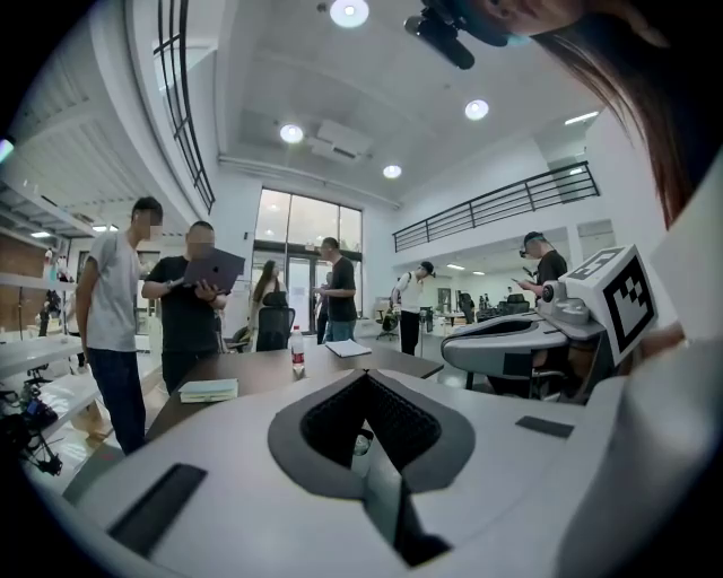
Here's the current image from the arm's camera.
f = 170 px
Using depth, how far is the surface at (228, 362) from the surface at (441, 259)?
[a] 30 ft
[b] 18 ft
b
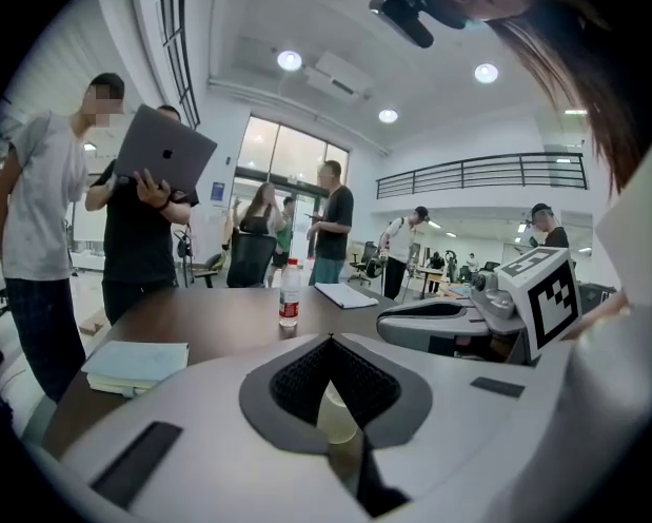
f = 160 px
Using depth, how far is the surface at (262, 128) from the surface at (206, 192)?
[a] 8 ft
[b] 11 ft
a
